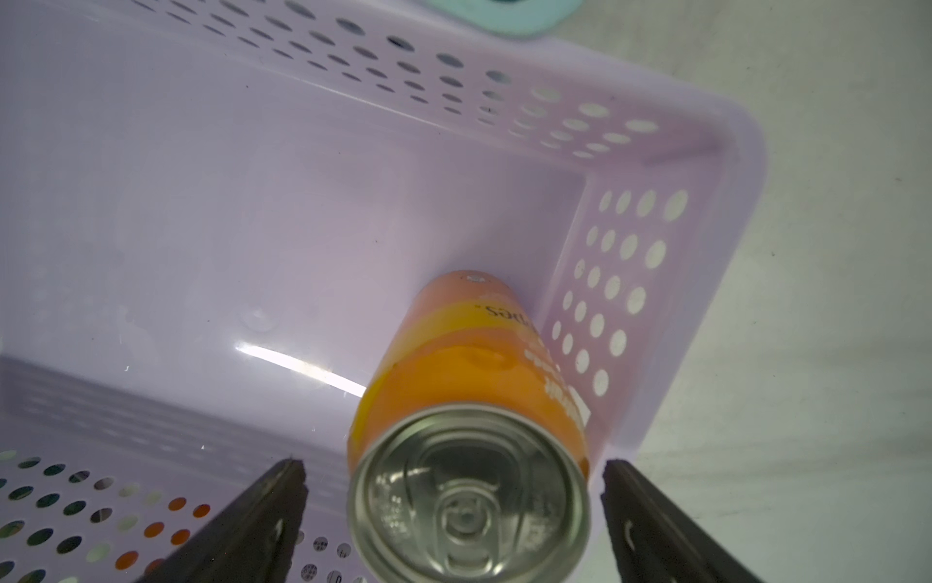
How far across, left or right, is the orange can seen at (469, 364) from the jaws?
Right 0.1 inches.
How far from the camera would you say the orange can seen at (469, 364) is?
3.0 inches.
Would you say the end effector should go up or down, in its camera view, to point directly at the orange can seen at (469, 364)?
Up.
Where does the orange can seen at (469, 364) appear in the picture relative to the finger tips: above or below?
Above.
